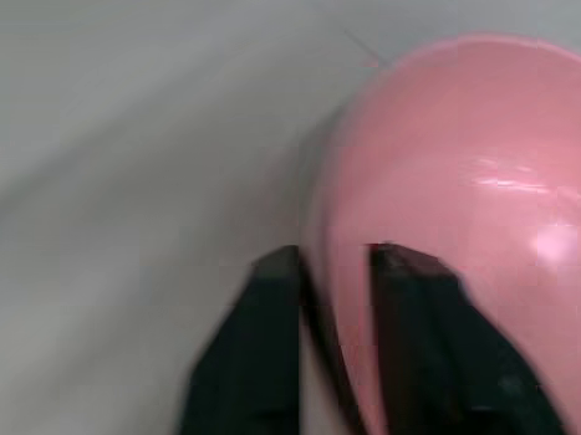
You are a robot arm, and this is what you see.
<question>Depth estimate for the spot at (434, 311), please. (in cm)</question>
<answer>7.1 cm</answer>
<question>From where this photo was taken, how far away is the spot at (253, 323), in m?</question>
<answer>0.072 m</answer>
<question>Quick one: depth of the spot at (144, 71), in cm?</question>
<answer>15.7 cm</answer>
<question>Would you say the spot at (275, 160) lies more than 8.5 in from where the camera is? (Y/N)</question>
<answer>N</answer>
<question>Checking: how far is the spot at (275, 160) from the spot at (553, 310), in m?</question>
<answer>0.095 m</answer>
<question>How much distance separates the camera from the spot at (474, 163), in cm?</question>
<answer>14.8 cm</answer>
